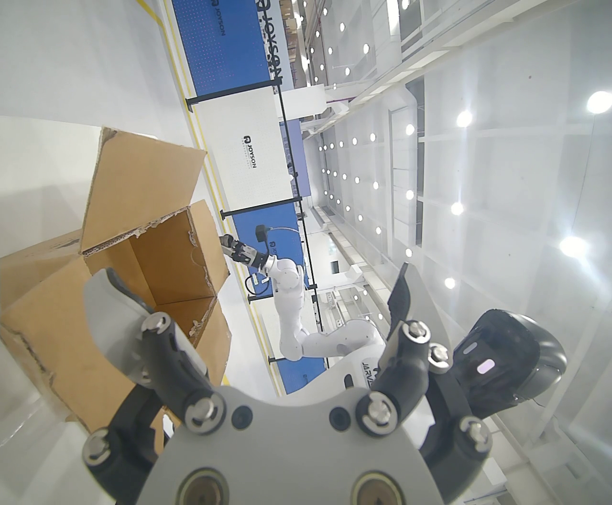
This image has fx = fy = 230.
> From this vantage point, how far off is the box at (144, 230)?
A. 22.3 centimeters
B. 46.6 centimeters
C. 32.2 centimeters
C
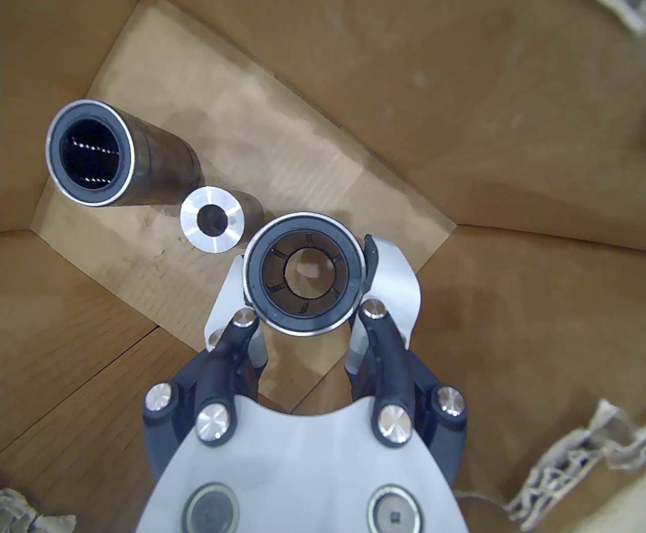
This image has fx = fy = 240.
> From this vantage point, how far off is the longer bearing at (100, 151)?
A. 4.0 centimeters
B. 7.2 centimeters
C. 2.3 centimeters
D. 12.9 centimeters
D
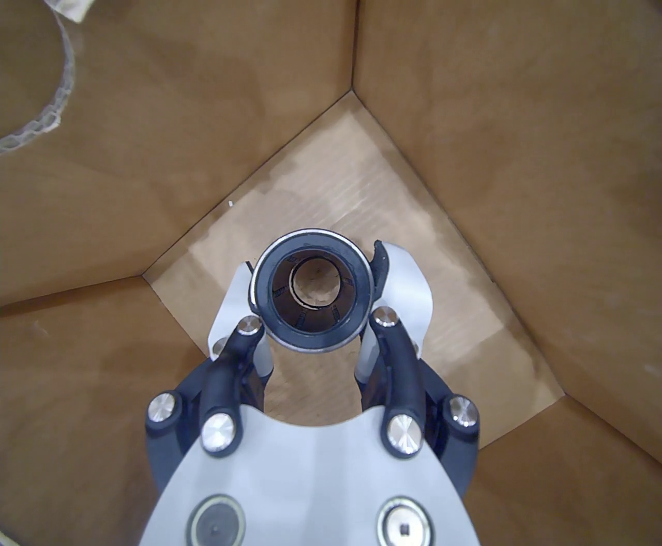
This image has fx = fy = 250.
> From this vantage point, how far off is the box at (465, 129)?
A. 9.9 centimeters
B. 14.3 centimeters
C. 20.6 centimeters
A
